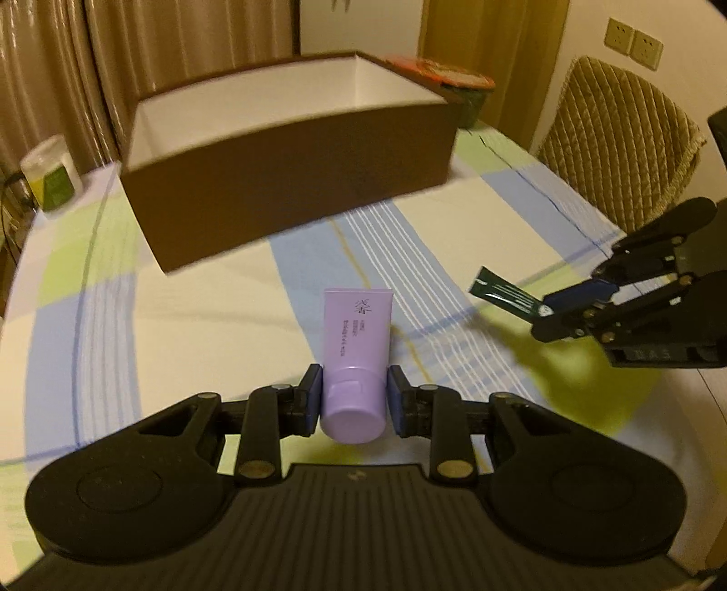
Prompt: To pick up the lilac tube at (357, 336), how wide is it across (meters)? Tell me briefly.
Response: The lilac tube at (357, 336) is approximately 0.028 meters in width.

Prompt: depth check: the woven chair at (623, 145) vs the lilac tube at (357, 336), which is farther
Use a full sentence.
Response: As for the woven chair at (623, 145) and the lilac tube at (357, 336), the farther away is the woven chair.

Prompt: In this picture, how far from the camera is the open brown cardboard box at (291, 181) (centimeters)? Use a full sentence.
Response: The estimated depth of the open brown cardboard box at (291, 181) from the camera is 29.1 centimeters.

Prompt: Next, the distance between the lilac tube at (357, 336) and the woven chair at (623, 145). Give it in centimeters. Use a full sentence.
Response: The real-world distance between the lilac tube at (357, 336) and the woven chair at (623, 145) is approximately 86.7 centimeters.

